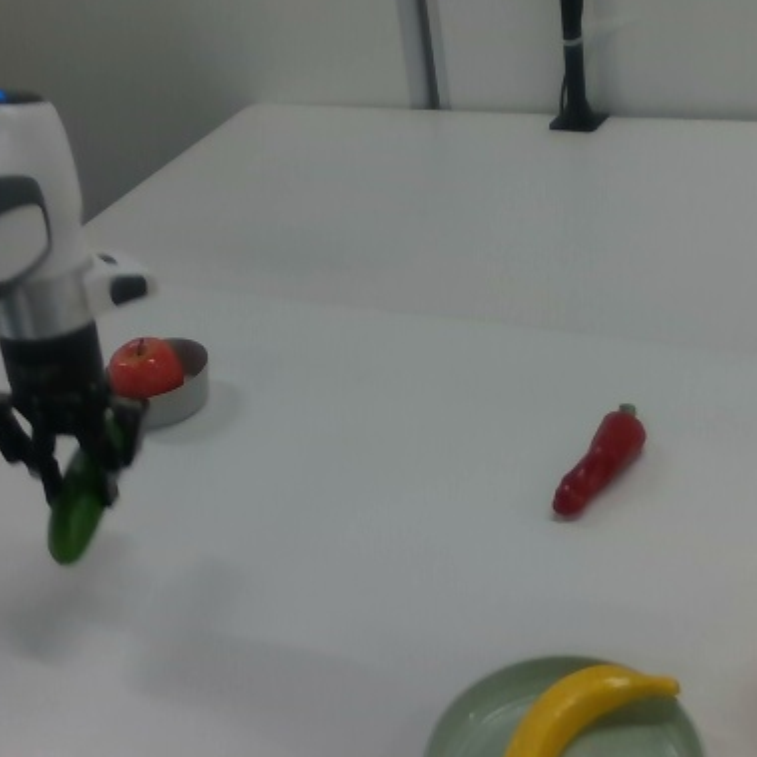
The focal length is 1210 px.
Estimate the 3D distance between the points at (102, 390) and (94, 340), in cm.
4.5
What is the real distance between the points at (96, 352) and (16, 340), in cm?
6.3
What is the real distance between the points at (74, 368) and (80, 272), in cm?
7.9
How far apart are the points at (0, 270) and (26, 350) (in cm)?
12.3
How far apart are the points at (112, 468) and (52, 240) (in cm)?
21.5
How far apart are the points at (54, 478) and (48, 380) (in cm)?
12.8
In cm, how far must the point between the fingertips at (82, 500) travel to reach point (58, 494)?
2.1
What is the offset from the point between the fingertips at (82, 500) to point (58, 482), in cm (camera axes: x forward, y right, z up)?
0.0, -2.1, 1.6
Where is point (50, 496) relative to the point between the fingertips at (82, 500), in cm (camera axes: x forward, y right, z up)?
-1.2, -2.4, 0.5
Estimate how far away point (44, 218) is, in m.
0.853
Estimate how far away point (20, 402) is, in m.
0.987
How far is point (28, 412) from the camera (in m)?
0.990
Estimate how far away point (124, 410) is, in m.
0.985
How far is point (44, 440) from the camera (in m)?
0.997
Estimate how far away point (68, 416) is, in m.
0.977
